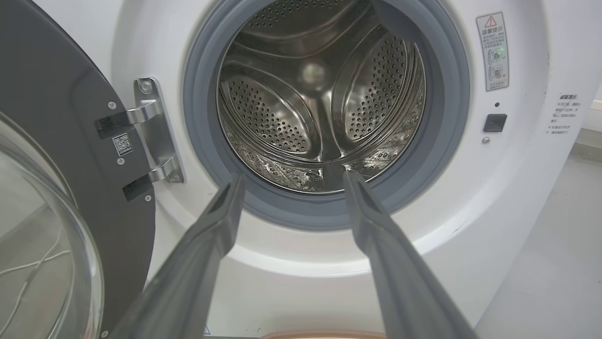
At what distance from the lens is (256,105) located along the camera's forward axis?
0.703 metres

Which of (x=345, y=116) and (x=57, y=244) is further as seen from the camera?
(x=345, y=116)

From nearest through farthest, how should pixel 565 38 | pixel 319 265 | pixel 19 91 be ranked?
pixel 19 91 < pixel 565 38 < pixel 319 265

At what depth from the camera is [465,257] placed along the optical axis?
15.29 inches

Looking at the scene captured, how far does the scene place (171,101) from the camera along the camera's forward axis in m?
0.301

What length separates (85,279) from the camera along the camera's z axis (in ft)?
0.625

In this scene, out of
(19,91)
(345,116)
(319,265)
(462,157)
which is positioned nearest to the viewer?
(19,91)

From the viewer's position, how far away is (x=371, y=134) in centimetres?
73.3

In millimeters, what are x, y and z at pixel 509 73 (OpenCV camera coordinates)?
(230, -106, 271)

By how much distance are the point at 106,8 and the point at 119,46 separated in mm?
37

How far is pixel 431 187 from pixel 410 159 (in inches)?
1.91

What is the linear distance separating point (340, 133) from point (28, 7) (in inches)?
25.32

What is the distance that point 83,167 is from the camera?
22.7 centimetres

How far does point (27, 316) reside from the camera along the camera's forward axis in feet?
0.710

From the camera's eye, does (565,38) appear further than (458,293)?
No

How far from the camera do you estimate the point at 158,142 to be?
0.322 metres

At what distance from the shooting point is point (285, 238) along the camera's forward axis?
0.406m

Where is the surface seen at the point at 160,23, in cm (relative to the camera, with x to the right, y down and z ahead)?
(-14.9, -15.5, 25.9)

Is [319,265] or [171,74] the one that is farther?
[319,265]

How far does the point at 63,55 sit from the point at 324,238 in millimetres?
374

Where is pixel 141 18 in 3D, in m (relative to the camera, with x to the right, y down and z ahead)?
(-0.167, -0.158, 0.254)

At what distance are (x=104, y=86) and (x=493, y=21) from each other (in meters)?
0.390

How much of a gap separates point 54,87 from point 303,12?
0.506 meters
